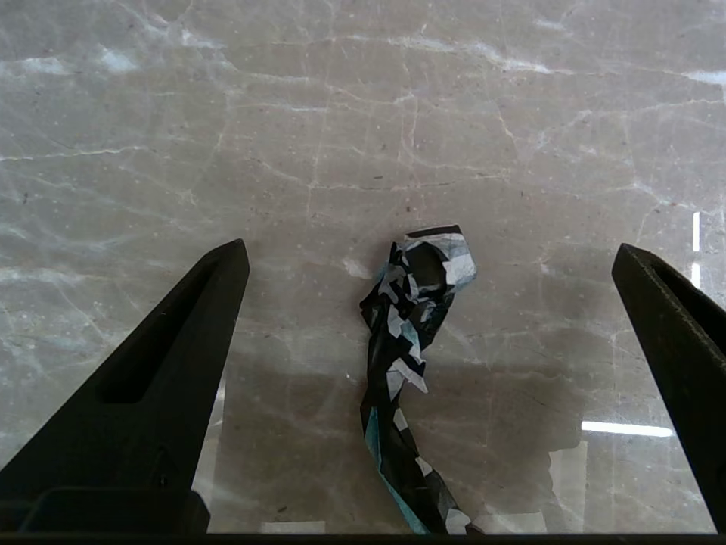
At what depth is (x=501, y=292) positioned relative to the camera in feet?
0.40

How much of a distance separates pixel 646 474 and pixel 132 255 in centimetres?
13.4

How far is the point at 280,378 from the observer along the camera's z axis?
11.8cm

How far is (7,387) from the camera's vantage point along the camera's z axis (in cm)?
11.3

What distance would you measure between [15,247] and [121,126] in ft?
0.12

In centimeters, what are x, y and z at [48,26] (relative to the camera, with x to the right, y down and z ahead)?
(-7.9, -6.2, 12.9)

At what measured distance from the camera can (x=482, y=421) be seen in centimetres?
11.7

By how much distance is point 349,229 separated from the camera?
122 mm

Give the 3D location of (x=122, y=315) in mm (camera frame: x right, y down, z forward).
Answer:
(-55, 10, 116)

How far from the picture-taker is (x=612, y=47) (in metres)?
0.14

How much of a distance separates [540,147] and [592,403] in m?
0.07

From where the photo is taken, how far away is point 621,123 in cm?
13.2

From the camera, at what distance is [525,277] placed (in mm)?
122

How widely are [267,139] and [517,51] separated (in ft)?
0.24
